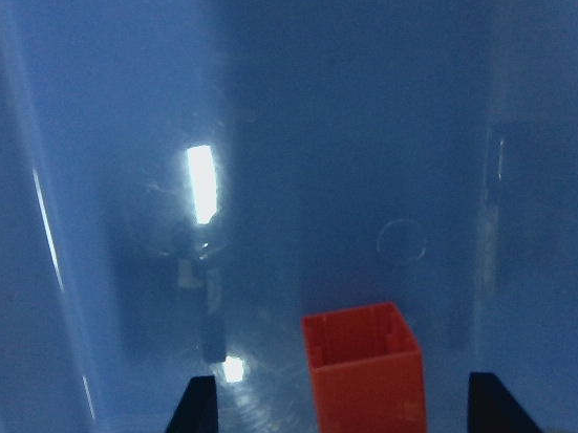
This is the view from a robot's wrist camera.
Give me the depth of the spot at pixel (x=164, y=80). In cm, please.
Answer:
13.8
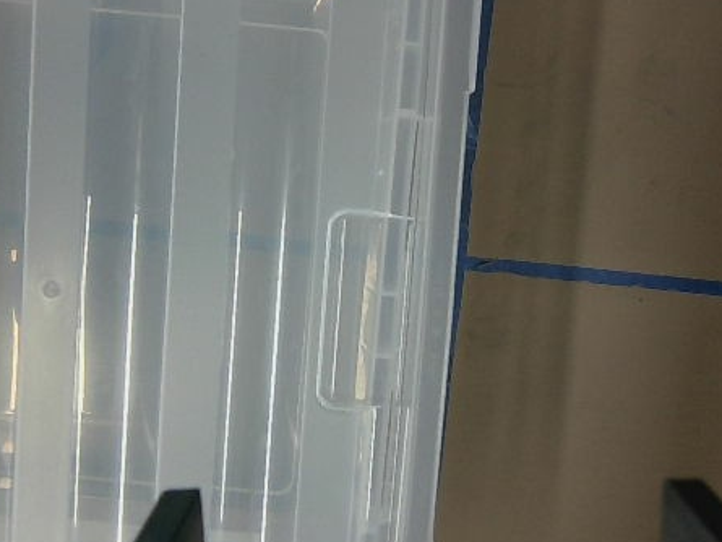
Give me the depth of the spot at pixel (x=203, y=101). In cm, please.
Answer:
47.5
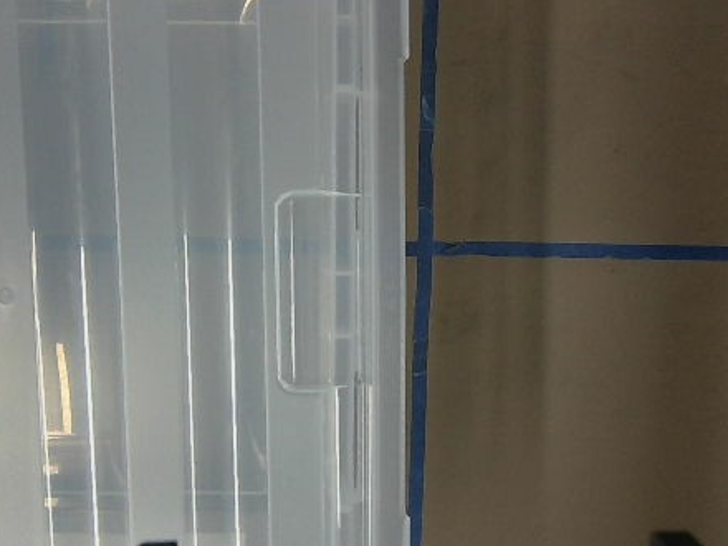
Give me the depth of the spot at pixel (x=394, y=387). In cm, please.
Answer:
34.0
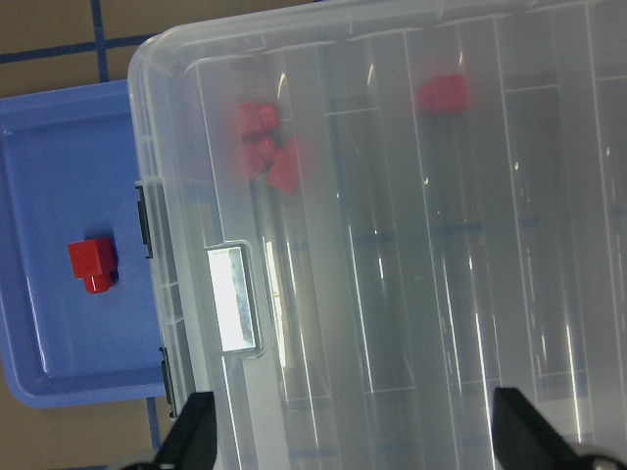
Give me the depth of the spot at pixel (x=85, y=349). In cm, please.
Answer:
51.3
